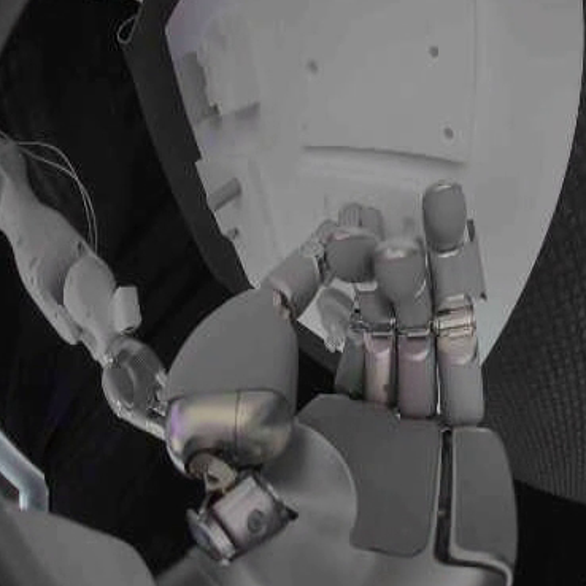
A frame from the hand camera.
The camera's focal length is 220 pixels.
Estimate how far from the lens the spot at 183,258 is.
Maybe 1208 millimetres.
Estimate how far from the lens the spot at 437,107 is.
Maybe 65 millimetres.
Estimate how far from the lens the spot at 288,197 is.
Maybe 188 millimetres.
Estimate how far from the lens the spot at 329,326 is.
Maybe 229 millimetres.
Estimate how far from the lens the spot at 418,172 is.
Maybe 95 millimetres.
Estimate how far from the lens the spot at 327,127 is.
Maybe 113 millimetres.
